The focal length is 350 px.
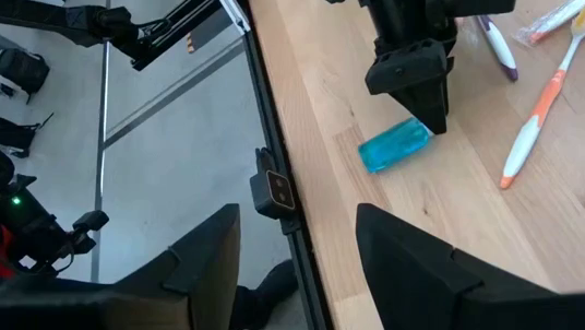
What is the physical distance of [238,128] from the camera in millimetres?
1736

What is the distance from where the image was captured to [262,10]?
592 millimetres

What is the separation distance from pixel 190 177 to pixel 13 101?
282.7cm

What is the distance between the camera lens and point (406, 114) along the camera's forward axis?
39.7 centimetres

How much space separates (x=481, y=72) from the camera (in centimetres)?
36.9

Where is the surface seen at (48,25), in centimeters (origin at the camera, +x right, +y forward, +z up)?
(-42.9, 58.6, 24.5)

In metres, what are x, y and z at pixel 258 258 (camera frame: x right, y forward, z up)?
(-0.142, 1.442, -0.379)

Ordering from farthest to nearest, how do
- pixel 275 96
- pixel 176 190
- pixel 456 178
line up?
1. pixel 176 190
2. pixel 275 96
3. pixel 456 178

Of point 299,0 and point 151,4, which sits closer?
point 299,0

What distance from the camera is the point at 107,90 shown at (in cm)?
257.5

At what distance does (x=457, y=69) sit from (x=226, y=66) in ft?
5.605

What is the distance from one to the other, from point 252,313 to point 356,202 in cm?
99.2

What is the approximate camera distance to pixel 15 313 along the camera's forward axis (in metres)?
0.032

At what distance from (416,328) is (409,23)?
0.878 feet

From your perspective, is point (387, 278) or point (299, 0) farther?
point (299, 0)

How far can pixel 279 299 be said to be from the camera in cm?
131.1

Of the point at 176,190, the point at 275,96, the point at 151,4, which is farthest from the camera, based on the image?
the point at 151,4

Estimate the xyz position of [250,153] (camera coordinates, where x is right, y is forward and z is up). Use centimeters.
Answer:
(-19.8, 164.0, 5.4)

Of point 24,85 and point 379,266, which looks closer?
point 379,266

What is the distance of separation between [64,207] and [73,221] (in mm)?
195

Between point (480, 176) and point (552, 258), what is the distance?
0.084 metres

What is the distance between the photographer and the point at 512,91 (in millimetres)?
350

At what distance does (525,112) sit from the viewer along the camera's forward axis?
338mm
